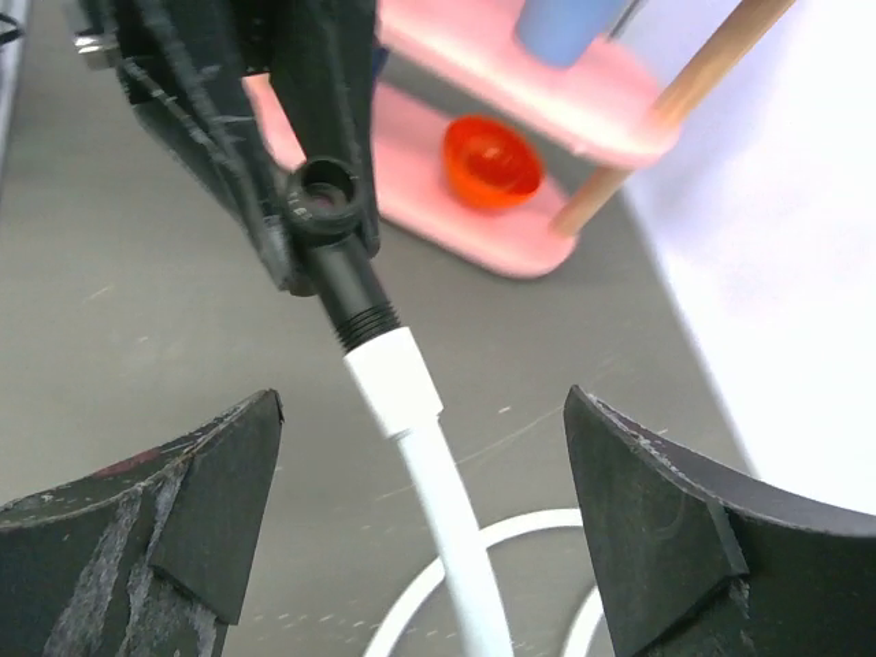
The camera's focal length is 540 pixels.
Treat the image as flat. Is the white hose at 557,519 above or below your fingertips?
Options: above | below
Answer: below
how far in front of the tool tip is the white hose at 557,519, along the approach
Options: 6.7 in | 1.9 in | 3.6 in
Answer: 3.6 in
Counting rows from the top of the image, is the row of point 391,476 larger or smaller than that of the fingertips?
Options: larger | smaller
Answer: larger
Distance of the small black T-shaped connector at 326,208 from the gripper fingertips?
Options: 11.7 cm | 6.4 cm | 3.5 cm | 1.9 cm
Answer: 6.4 cm
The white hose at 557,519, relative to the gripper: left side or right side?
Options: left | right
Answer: right
